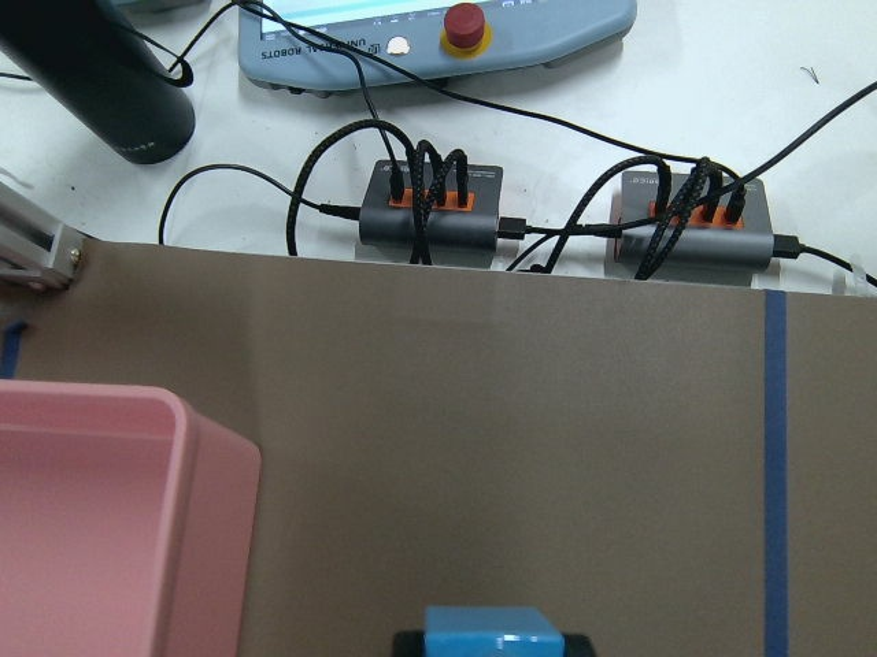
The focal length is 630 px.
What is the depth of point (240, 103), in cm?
50.6
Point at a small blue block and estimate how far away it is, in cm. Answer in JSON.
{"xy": [458, 630], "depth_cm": 15.5}
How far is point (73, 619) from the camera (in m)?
0.30
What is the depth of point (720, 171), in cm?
37.6
